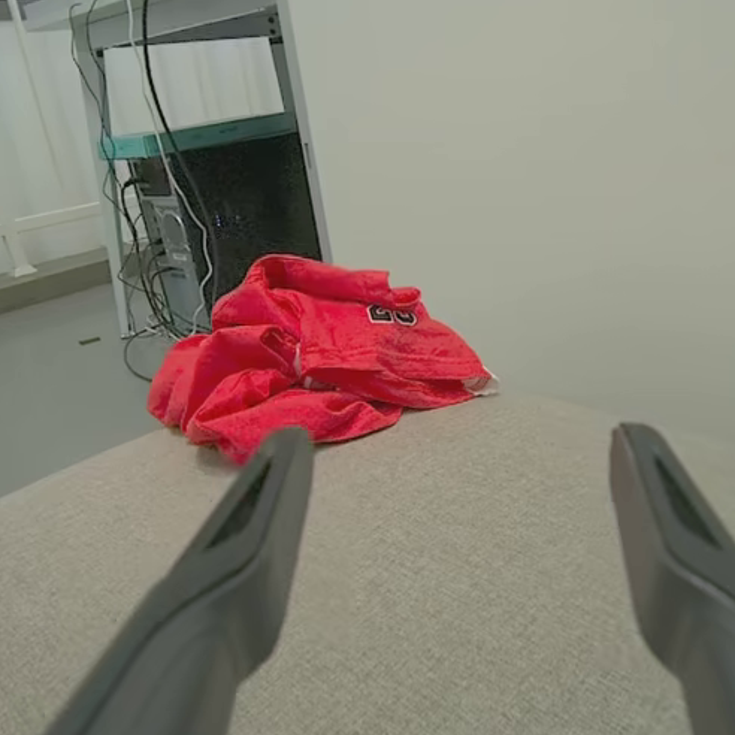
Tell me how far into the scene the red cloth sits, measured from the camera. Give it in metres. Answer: 0.478 m
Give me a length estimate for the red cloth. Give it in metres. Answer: 0.217 m
